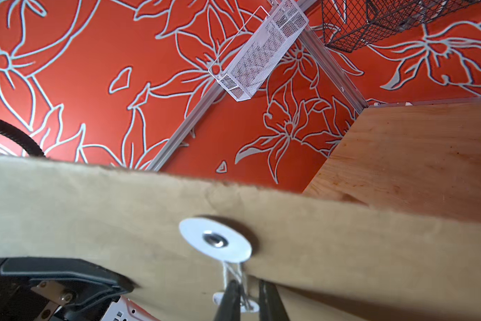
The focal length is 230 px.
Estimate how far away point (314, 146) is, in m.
0.846
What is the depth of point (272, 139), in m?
0.794
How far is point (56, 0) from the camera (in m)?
0.574
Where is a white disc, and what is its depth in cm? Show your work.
Position in the image: (211, 237)
Edge pixels: (179, 224), (250, 255)
Size in the image = √((250 − 179)² + (255 − 224)²) = 77 px
Real size ≈ 2.5 cm
Distance from the camera = focal length × real size ÷ size in the image = 230 × 2.5 ÷ 77 = 7.5 cm
